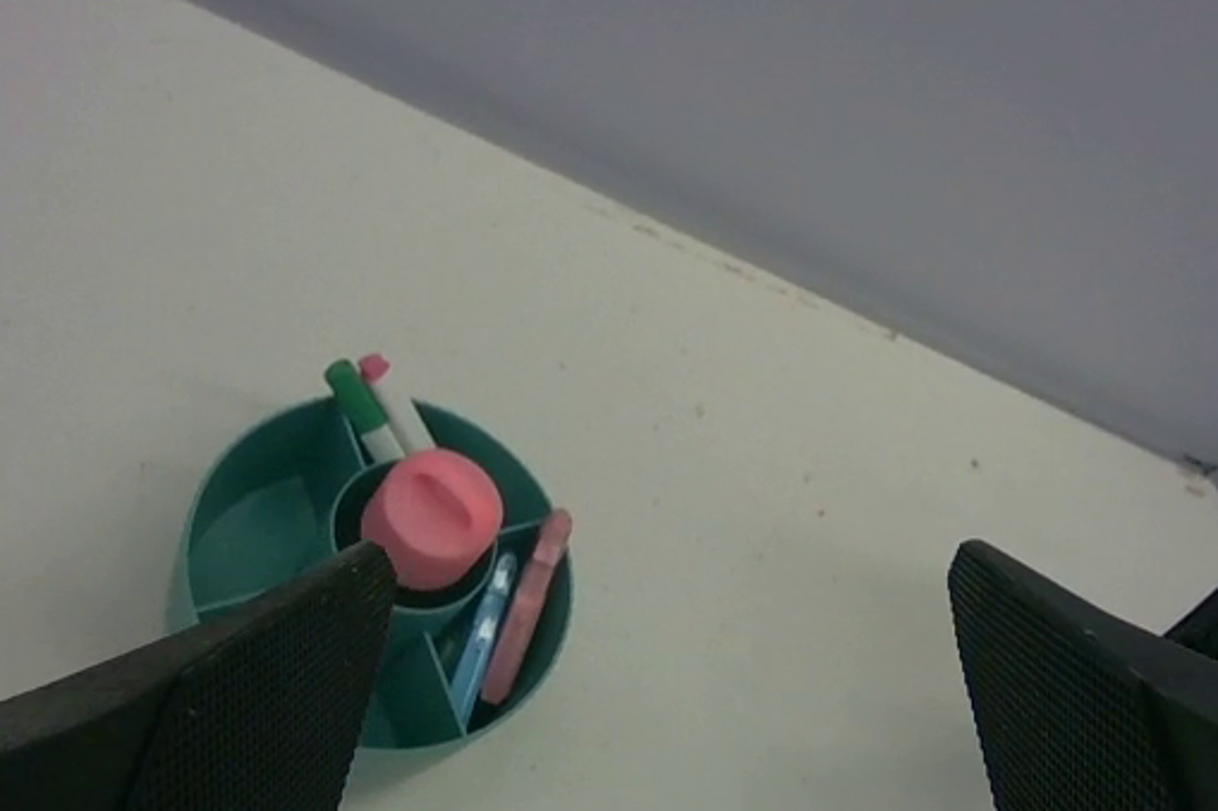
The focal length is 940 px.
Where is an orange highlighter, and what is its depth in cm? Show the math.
Location: (530, 599)
Edge pixels: (491, 701), (562, 511)
Span in the image = √((562 - 491)² + (701 - 511)²) = 203 px
Physical span ≈ 8.3 cm
Depth = focal length · physical span / span in the image = 940 · 8.3 / 203 = 38.4 cm
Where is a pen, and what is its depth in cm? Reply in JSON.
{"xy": [352, 400], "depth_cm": 36.8}
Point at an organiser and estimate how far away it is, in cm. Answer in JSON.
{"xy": [278, 503], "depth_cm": 41.2}
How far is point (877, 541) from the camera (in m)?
0.651
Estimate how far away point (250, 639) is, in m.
0.105
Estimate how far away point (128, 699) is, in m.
0.086
